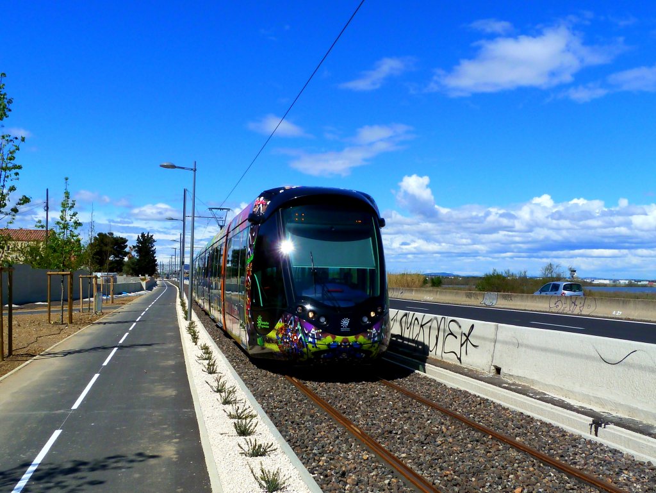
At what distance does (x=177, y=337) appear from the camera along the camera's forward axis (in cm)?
2036

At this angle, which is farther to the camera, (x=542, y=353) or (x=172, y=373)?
(x=172, y=373)

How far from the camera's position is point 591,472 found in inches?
236

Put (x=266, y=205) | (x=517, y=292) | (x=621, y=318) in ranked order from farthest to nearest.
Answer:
1. (x=517, y=292)
2. (x=621, y=318)
3. (x=266, y=205)

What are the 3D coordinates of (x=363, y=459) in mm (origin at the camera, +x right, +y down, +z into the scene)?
(407, 2441, 6555)

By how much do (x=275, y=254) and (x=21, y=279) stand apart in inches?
1415

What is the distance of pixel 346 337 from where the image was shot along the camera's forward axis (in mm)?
10273

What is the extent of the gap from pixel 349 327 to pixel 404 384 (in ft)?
5.47

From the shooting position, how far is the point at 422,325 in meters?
14.4

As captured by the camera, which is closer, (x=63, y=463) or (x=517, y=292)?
(x=63, y=463)

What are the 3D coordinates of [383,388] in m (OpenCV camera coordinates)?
(1.02, 2.61, 10.52)

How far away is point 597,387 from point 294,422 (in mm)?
4428

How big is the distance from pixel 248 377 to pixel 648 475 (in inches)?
306

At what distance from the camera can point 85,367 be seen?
44.8ft

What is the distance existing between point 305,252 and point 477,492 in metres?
6.04

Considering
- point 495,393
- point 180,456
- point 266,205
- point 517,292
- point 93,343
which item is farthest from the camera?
point 517,292

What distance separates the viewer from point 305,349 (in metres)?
10.2

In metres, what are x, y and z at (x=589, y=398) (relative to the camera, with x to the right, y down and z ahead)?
(3.84, 2.23, 8.41)

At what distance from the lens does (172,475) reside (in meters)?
6.14

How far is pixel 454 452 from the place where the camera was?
265 inches

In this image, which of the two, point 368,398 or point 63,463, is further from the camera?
point 368,398

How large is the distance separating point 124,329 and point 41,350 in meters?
6.67

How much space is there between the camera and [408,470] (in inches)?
239
